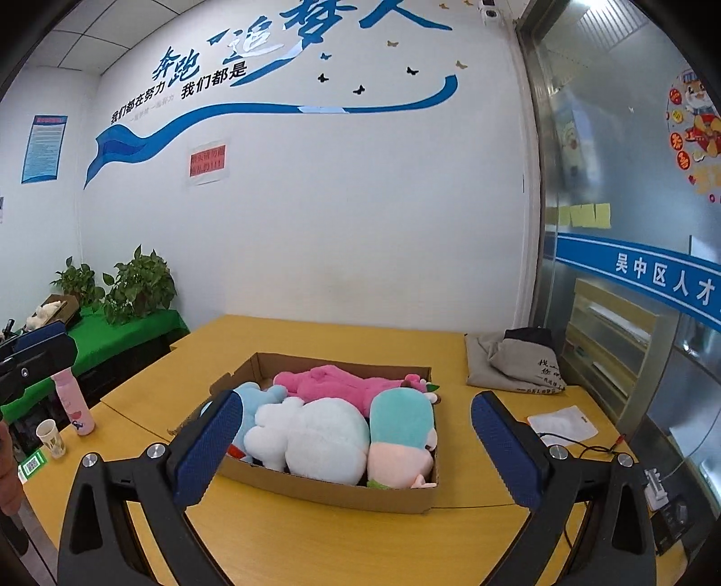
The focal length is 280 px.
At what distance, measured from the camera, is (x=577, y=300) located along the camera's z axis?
73.1cm

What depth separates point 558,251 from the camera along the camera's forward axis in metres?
0.851

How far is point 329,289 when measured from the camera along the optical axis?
3.710 ft

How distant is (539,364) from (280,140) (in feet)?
4.155

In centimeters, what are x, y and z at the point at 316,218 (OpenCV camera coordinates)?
(-16.0, -36.4, 105.0)

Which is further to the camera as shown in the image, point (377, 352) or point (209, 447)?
point (377, 352)

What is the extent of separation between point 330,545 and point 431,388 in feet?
1.177

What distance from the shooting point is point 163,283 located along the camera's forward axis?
3.888ft

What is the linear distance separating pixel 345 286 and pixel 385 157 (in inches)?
21.18

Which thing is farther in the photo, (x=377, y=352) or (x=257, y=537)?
(x=377, y=352)

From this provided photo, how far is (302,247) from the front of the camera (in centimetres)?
109.7

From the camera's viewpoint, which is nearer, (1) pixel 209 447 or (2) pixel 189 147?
(1) pixel 209 447

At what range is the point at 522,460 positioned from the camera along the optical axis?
0.214 feet

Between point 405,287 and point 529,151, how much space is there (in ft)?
2.549

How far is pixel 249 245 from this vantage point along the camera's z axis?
113.5 cm

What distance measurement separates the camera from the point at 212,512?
31.5cm

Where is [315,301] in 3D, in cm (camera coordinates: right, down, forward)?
(-17.4, -3.6, 115.7)
